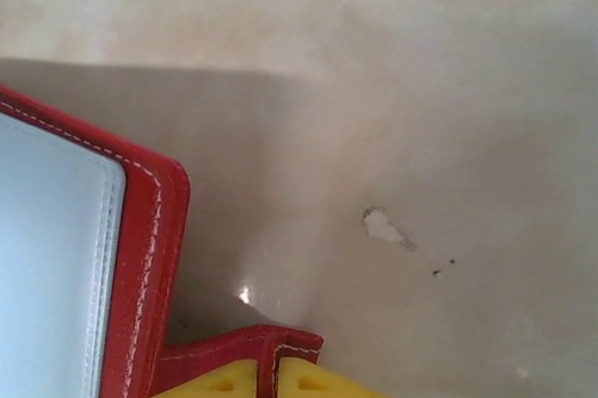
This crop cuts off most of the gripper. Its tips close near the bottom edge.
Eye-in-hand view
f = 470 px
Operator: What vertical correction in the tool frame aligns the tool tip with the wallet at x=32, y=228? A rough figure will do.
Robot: up: 3 centimeters
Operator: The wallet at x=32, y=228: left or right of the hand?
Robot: left
